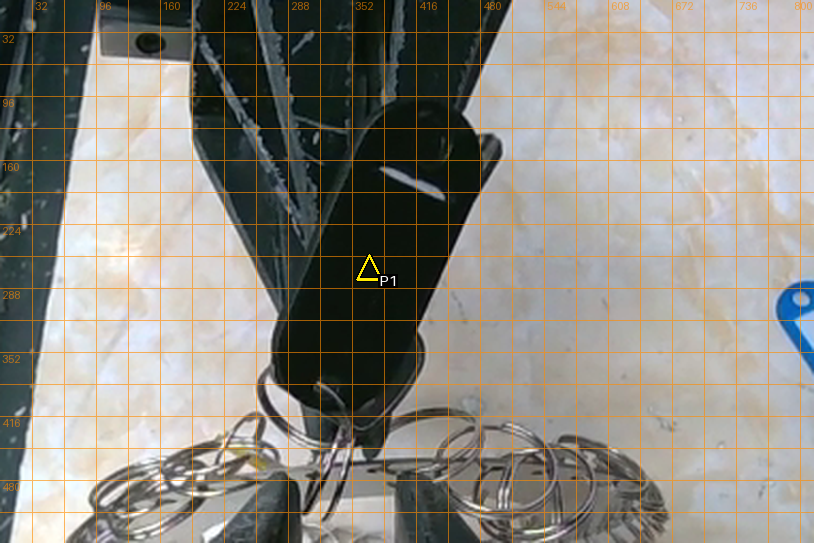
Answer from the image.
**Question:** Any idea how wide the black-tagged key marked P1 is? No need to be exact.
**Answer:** 21 mm

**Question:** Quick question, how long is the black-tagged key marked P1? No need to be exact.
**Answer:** 52 mm

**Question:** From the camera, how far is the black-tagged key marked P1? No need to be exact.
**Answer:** 130 mm

